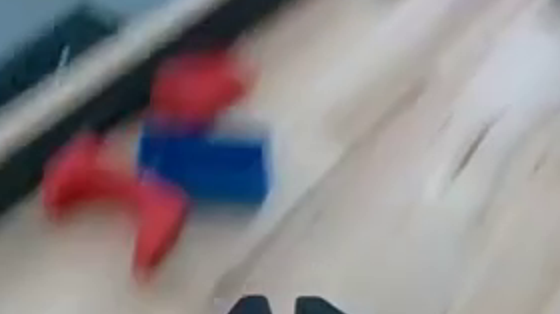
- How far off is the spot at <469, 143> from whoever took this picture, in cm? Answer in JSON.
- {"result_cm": 39.4}
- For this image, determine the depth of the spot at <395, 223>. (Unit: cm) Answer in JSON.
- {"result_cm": 34.9}
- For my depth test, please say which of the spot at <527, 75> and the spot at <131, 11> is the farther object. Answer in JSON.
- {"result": "spot at <131, 11>"}
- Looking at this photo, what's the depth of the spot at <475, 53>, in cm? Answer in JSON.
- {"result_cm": 44.0}
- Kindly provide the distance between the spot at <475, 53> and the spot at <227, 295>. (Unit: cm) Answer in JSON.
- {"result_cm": 24.2}
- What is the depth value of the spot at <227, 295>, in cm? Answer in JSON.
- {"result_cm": 30.3}
